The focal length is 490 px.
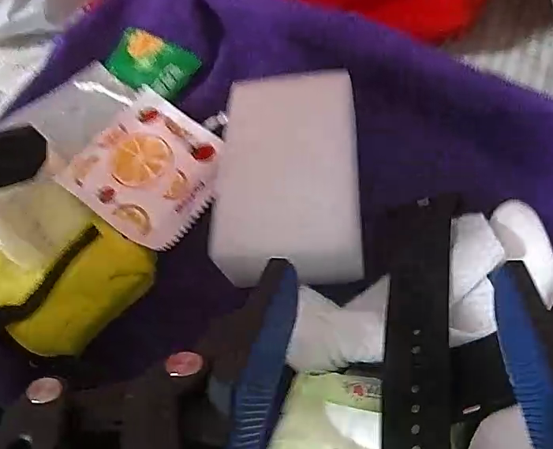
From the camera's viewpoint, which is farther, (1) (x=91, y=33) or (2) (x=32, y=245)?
(1) (x=91, y=33)

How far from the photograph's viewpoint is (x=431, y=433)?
0.118 m

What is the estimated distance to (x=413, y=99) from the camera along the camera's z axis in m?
0.191

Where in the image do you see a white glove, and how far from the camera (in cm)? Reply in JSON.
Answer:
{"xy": [512, 241], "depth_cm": 15.7}

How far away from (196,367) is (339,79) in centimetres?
13.8

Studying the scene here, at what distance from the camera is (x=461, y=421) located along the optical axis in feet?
0.392

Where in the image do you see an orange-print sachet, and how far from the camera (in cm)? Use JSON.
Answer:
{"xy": [141, 171], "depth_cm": 20.5}

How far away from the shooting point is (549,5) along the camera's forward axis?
215mm

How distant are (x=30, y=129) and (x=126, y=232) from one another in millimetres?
60

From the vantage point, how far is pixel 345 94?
0.601ft

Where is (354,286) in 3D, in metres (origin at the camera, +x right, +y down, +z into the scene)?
(0.026, 0.021, 0.166)

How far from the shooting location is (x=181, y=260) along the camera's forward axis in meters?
0.203

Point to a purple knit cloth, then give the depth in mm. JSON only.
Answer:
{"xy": [465, 131], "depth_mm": 183}

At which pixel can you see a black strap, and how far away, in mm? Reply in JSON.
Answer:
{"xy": [418, 383], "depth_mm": 128}

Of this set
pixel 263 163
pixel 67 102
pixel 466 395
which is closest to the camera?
pixel 466 395

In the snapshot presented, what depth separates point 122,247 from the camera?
0.186m

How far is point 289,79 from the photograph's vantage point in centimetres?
19.3

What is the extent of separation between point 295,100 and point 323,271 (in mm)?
69

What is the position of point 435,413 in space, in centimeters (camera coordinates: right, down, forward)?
(4.0, 5.3, 12.1)

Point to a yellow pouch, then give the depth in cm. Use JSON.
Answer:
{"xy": [69, 288], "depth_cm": 18.0}

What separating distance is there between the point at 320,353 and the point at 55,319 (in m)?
0.103

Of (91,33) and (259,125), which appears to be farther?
(91,33)

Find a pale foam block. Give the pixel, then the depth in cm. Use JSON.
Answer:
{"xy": [291, 178], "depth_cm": 17.0}
